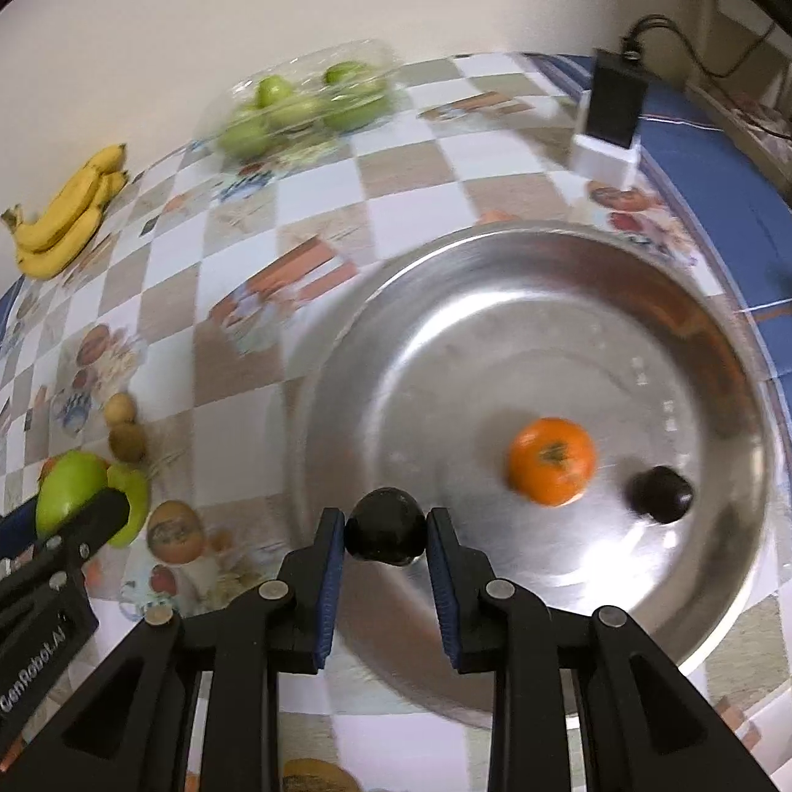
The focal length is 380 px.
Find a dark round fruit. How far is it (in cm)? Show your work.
Pixel: (387, 526)
Opposite edges: (380, 562), (394, 487)
Size in pixels = sqrt((394 - 380)^2 + (562 - 487)^2) = 76 px
Actual size: about 2.5 cm
Depth = focal length * actual size / size in pixels = 380 * 2.5 / 76 = 12.5 cm
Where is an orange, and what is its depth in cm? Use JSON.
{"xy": [551, 456], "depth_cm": 13.5}
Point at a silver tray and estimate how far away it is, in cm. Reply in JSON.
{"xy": [493, 328], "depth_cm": 18.5}
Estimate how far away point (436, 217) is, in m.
0.213
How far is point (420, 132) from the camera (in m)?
0.241
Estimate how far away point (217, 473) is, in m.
0.203
